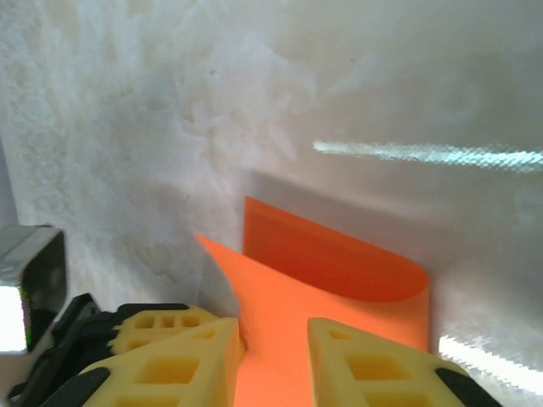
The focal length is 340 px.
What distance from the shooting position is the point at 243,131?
0.154 m

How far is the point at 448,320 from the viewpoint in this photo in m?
0.106

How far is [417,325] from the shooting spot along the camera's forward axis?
112 millimetres

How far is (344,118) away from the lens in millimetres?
118

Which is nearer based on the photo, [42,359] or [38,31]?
[42,359]

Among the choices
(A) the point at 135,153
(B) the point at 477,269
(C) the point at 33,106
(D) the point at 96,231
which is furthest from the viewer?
(C) the point at 33,106

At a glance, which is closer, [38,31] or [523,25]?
[523,25]

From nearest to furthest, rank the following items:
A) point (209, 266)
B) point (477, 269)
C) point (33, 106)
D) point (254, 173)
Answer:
1. point (477, 269)
2. point (254, 173)
3. point (209, 266)
4. point (33, 106)

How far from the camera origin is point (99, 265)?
0.324 m

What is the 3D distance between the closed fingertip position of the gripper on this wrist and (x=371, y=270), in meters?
0.047

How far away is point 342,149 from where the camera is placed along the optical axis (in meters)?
0.121

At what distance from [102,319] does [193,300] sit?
54mm

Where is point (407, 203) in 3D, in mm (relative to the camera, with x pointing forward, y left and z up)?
(108, -44, 1)

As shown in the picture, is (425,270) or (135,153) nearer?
(425,270)

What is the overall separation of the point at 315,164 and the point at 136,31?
151mm

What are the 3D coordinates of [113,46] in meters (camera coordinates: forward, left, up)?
(0.223, 0.107, 0.109)

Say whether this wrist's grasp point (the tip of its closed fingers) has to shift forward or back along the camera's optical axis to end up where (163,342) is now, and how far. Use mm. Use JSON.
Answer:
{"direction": "back", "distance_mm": 18}

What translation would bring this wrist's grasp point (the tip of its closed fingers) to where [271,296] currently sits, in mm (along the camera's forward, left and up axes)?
(67, 1, -8)

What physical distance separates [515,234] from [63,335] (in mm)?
204

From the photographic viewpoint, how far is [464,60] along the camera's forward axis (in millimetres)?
90

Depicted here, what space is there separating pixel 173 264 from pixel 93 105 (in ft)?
0.483

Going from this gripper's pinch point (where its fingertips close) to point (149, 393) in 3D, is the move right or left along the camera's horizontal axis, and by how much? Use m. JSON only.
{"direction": "left", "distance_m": 0.022}

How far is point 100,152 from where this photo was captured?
26.9cm

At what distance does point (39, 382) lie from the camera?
0.480 ft

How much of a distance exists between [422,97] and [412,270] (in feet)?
0.181

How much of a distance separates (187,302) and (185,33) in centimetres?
16.0

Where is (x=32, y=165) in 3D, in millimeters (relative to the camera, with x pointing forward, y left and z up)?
(431, 312, 54)
